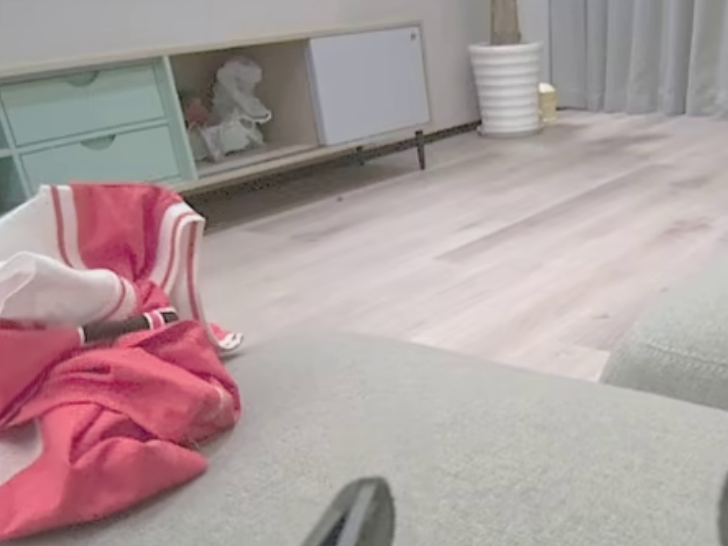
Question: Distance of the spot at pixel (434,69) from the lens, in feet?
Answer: 11.9 ft.

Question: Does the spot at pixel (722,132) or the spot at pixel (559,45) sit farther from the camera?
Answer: The spot at pixel (559,45).

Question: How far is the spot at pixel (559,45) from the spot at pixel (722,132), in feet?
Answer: 3.9 ft.

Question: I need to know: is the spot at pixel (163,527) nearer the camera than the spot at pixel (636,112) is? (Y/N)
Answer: Y.

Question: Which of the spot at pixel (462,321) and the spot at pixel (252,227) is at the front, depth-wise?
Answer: The spot at pixel (462,321).

